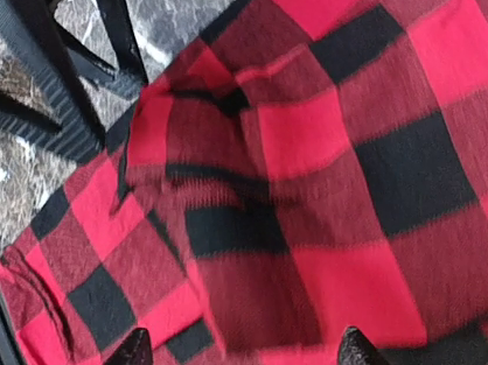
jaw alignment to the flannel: 53 mm to the right; 21 mm up.
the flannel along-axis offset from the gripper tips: 71 mm.
